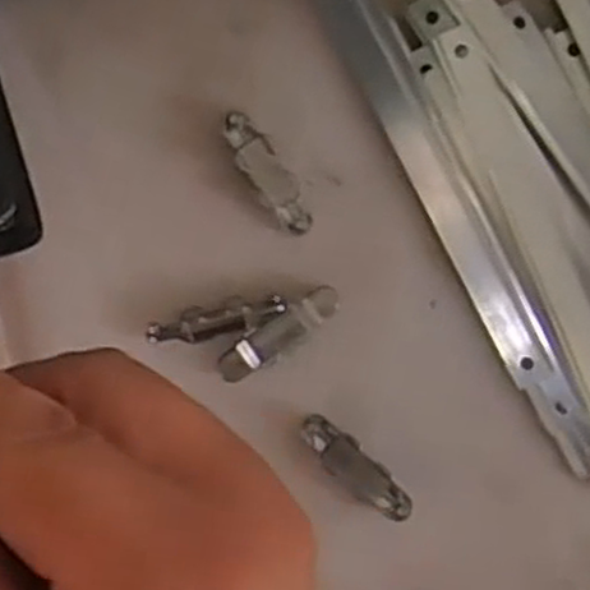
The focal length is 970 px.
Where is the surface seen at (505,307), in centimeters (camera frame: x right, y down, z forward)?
(9.3, 0.5, 42.9)

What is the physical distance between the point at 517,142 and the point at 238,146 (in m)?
0.12

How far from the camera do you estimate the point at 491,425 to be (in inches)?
16.83

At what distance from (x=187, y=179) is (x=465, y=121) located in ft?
0.41

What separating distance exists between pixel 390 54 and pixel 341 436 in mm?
168

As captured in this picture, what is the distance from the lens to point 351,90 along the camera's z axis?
1.419ft

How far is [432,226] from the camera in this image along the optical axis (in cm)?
43.4

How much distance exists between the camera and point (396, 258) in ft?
1.41

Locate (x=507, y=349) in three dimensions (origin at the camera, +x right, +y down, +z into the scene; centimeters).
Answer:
(9.5, 2.4, 42.9)

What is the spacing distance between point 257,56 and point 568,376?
19.7cm

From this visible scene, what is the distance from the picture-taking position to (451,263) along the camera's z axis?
0.43 m

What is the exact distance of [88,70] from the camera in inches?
16.54

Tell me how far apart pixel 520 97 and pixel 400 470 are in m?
0.17

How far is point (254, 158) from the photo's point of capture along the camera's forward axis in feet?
1.38

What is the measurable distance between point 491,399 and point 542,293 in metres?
0.05

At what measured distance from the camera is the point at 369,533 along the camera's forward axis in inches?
16.48

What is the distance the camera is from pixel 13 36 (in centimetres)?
41.0

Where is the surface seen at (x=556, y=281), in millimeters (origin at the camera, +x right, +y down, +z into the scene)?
(116, -6, 429)
